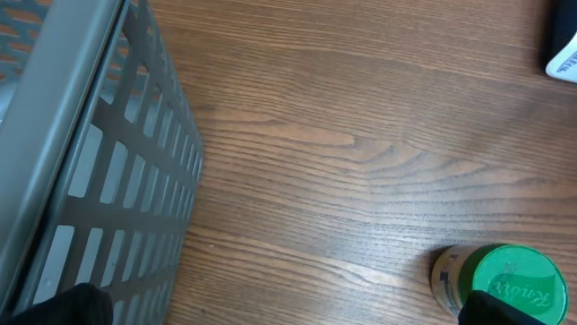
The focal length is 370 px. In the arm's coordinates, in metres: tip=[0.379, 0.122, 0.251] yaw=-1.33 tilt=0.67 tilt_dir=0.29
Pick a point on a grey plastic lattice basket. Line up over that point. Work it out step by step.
Grey plastic lattice basket: at (61, 153)
Where the gripper would land: (288, 271)
Offset right in the picture ≈ -0.050 m
Offset up in the picture ≈ 0.035 m
Picture right, in the arm's axes = (cos(yaw), sin(yaw)) = (cos(-1.33), sin(-1.33)) = (0.238, -0.971)
Picture up, in the arm's axes = (-sin(yaw), cos(yaw)) = (0.971, 0.238)
Move = offset right × picture right + offset up × picture up = -0.050 × (0.238, -0.971) + 0.035 × (0.971, 0.238) = (0.022, 0.057) m
Target = tip + move = (0.379, 0.122) + (0.022, 0.057) = (0.401, 0.179) m
Length of the move = √(0.022² + 0.057²) = 0.061 m
Lined up before moving (within 0.02 m)? 0.061 ≥ 0.02, so no
